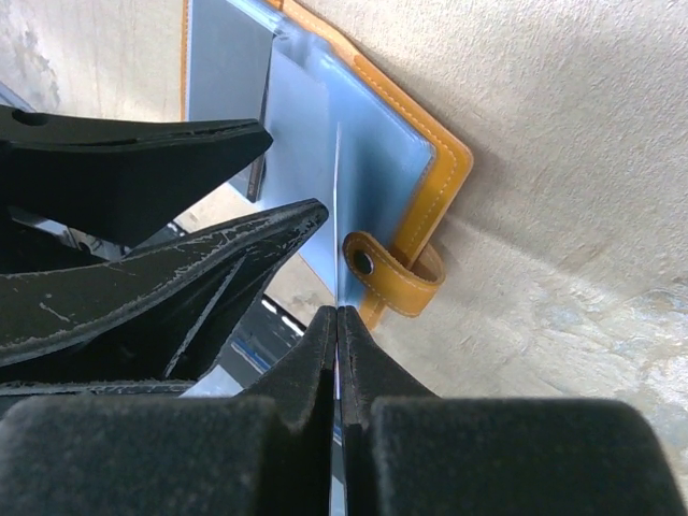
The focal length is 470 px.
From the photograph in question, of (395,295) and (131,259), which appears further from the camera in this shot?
(395,295)

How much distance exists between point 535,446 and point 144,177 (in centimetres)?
16.0

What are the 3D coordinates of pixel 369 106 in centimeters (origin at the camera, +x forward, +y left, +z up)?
(15.4, -0.8, 5.0)

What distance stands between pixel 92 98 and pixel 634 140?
0.351 meters

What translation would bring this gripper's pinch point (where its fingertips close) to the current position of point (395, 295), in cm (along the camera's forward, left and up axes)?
(1.2, -2.0, 0.5)

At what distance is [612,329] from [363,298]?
8.6cm

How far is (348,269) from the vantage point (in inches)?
6.70

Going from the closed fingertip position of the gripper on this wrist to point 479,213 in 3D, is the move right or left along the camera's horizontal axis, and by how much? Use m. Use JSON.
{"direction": "right", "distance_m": 0.050}

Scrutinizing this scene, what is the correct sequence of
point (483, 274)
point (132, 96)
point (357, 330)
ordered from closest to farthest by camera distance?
point (357, 330), point (483, 274), point (132, 96)

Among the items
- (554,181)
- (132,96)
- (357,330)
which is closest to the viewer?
(357,330)

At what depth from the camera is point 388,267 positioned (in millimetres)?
158

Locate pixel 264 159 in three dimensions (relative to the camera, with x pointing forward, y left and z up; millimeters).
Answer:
(205, 35, 43)

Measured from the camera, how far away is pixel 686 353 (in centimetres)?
13.7

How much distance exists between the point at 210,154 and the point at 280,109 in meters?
0.035

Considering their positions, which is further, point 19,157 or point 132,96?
point 132,96

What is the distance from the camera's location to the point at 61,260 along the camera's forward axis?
14.8 centimetres

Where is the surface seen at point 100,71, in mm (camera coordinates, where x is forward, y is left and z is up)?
(314, 164, 126)

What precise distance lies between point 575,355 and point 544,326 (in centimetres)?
1.4

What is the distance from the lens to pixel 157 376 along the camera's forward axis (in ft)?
0.475

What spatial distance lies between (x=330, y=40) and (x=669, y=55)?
0.342 ft

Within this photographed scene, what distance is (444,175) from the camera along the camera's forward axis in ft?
0.475

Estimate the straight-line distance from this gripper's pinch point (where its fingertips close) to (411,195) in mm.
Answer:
45

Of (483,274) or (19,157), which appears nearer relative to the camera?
(19,157)

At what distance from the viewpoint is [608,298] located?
0.146m

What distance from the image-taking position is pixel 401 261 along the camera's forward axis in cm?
16.9

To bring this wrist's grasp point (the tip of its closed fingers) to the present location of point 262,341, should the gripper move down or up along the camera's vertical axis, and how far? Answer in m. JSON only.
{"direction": "down", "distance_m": 0.040}

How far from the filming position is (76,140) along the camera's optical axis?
14.0cm
